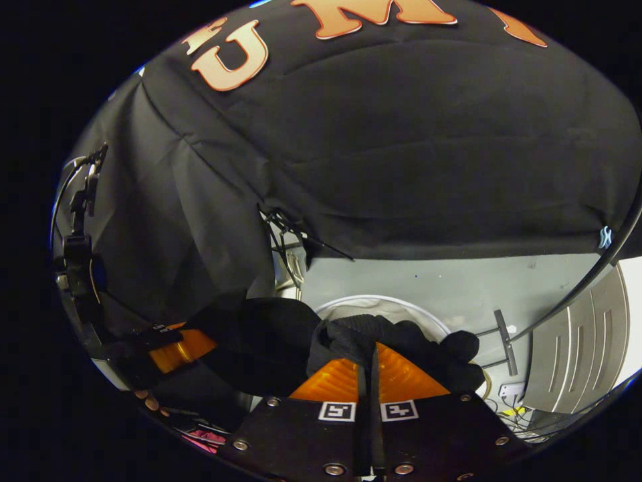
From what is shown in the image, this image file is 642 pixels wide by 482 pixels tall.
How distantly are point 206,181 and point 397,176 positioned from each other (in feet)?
2.631

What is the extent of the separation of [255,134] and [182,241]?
62.7 cm

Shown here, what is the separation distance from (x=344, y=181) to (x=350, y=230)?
0.365 metres

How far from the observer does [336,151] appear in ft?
2.291

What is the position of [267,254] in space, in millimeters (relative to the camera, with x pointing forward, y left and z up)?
(1147, 294, -83)

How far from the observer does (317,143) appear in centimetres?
68.8

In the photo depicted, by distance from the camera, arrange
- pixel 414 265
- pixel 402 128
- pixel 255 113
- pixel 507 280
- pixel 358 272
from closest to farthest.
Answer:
pixel 402 128
pixel 255 113
pixel 507 280
pixel 414 265
pixel 358 272

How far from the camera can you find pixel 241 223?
961 millimetres

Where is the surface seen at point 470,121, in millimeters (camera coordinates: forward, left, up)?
(407, -401, 402)

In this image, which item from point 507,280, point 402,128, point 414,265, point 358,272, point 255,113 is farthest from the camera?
point 358,272

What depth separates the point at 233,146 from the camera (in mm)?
791

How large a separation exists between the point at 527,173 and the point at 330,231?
1.000 meters

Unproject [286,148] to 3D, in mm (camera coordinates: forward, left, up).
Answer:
(746, 147, 399)

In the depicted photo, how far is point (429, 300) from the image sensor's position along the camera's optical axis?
38.02 inches

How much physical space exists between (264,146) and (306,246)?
0.787 meters

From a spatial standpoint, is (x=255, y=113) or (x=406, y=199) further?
(x=406, y=199)

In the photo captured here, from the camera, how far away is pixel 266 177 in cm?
90.8

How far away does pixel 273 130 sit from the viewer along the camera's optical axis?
26.83 inches

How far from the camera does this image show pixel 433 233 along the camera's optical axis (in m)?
0.907

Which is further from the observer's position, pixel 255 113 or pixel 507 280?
pixel 507 280

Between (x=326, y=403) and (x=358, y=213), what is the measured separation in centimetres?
93.8

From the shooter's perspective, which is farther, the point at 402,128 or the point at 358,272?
the point at 358,272

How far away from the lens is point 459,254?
0.948 metres
